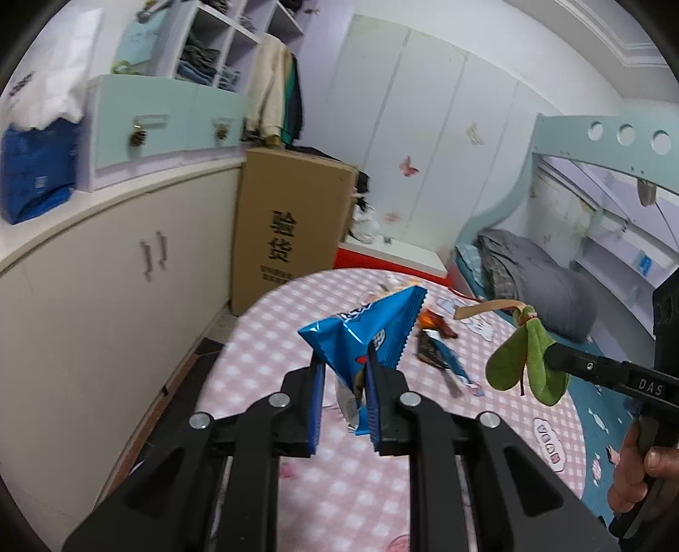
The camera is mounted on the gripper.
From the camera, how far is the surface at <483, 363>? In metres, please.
0.350 metres

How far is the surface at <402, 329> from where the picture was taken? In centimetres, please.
13.3 centimetres

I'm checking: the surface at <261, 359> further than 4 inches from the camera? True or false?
true

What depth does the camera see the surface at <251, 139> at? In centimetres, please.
108.7 centimetres

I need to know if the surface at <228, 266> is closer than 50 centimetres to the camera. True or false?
false

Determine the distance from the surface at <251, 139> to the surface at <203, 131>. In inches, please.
16.0 inches

